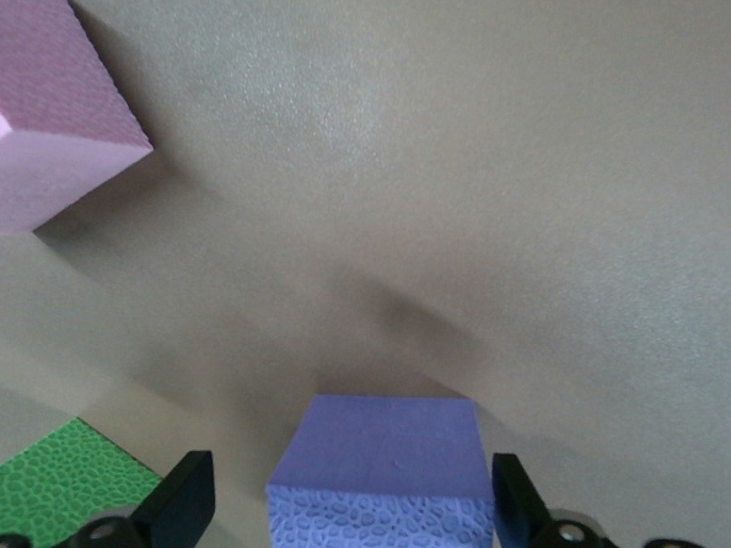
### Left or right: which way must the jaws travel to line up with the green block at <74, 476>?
left

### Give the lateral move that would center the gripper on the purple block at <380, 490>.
right by 1.0 centimetres

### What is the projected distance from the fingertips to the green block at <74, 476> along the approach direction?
roughly 1.4 centimetres

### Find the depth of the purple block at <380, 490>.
roughly 12.6 centimetres

